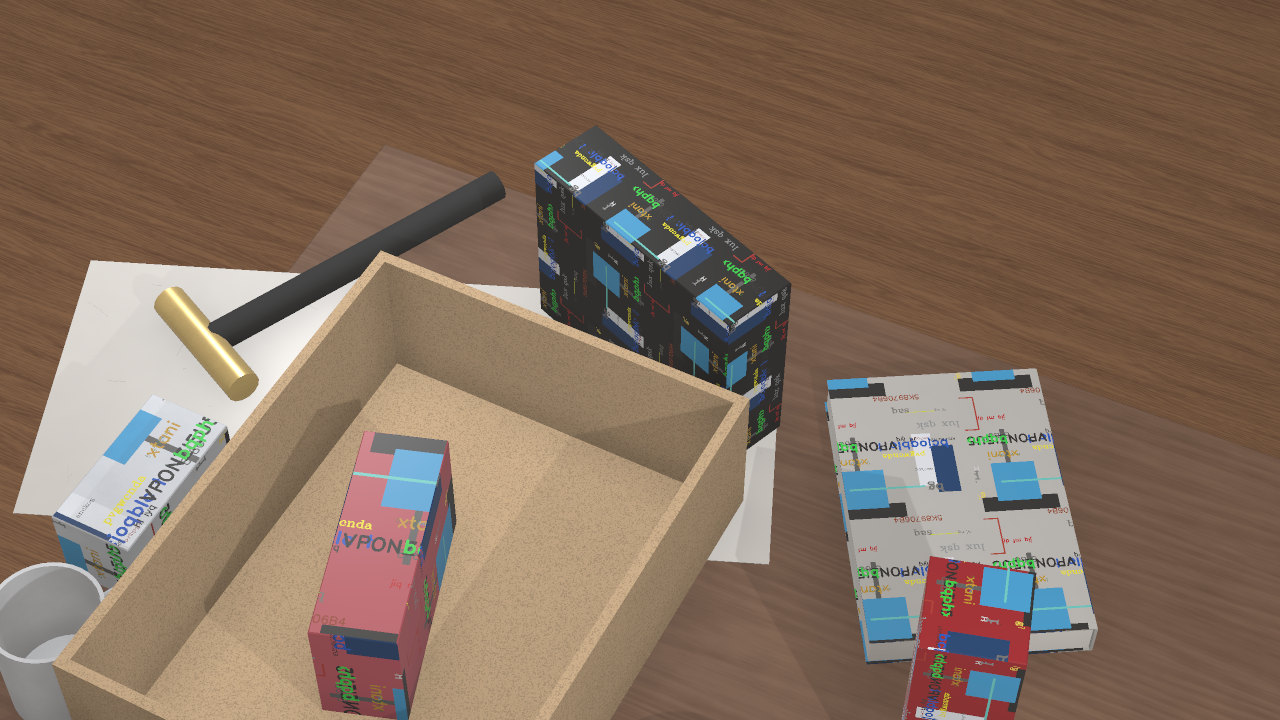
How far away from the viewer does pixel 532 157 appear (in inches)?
111.33

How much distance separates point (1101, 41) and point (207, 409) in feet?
5.139

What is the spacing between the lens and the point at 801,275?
270.8 centimetres

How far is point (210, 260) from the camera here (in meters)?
2.720

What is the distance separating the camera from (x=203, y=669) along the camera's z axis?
1.619 m

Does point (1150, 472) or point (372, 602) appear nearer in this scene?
point (372, 602)

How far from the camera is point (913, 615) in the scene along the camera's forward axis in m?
1.620

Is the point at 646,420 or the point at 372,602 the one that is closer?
the point at 372,602

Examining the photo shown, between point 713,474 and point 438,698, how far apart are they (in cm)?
24.4

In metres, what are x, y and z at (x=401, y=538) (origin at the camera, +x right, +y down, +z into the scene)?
(-0.160, 0.120, 1.570)

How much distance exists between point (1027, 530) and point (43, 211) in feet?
4.946

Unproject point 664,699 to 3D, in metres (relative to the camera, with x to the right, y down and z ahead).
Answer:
(0.017, 0.234, 1.609)

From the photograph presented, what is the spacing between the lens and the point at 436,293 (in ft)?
5.578

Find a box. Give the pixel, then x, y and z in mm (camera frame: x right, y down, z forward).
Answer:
[658, 275], at (13, -60, 1649)

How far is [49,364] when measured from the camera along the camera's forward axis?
2.619 meters

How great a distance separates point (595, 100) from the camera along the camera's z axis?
9.484ft

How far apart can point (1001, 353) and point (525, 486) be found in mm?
1044

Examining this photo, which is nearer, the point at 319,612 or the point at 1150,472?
the point at 319,612
